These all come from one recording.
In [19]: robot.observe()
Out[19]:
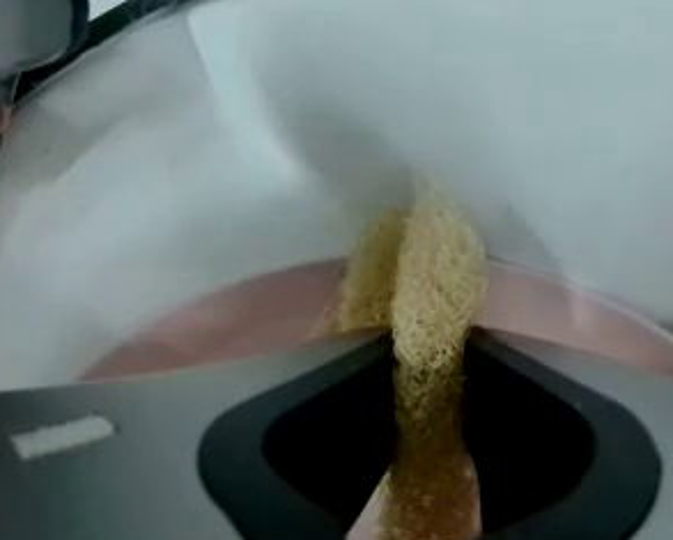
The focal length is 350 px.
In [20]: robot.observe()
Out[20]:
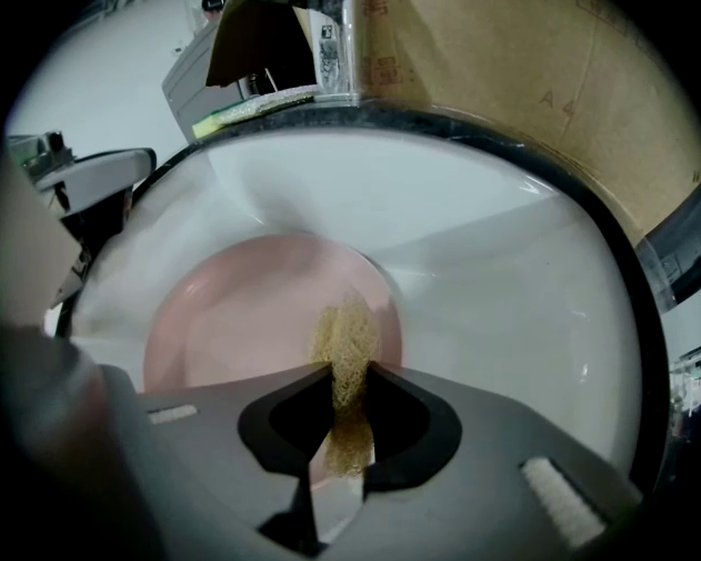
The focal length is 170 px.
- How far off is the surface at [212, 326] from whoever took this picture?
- 16.6 cm.
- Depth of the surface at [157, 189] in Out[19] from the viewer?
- 19.8 cm.
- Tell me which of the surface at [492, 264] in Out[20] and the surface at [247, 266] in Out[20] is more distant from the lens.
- The surface at [247, 266] in Out[20].
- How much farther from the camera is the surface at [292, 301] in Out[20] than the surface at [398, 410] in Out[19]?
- 8.5 cm.
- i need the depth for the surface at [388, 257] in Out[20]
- 17.3 cm.
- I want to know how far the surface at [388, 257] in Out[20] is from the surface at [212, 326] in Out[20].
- 22.1 cm.
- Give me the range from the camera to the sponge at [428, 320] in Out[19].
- 10.0 cm.
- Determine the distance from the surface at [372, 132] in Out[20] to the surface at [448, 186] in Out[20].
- 6.4 cm.
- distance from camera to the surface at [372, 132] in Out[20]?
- 9.2 cm.
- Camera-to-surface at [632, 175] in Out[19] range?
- 6.6 cm.
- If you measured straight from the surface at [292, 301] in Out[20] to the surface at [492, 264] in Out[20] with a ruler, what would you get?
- 20.1 cm.
